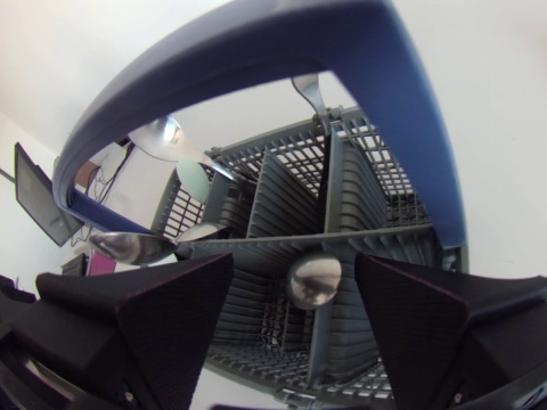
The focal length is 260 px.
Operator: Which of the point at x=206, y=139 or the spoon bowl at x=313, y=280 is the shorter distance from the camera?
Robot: The spoon bowl at x=313, y=280 is nearer.
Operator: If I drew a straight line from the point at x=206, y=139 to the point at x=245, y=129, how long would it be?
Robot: Roughly 110 mm in a straight line.
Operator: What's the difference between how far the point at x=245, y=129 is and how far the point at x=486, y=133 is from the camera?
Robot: My estimate is 238 mm.
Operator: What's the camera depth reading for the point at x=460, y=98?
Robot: It's 209 mm away.
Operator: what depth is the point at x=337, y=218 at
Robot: It's about 140 mm away.
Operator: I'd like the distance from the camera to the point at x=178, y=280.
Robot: Somewhere near 69 mm.
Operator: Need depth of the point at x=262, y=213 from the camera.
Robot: Its depth is about 174 mm.
